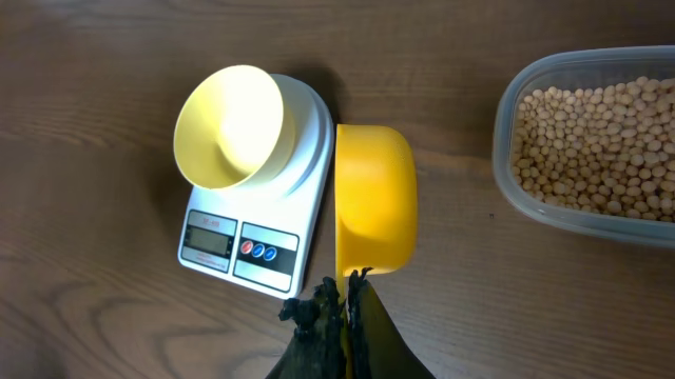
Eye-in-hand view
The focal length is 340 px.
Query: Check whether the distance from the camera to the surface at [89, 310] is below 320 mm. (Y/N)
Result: N.
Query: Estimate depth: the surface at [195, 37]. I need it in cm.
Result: I'd estimate 47.7 cm.
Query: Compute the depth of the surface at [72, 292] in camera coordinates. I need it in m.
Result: It's 0.445 m away.
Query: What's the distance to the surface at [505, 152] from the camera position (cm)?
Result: About 23.0 cm from the camera.
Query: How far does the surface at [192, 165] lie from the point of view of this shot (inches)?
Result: About 12.7 in from the camera.
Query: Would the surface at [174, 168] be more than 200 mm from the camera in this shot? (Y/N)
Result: Y.
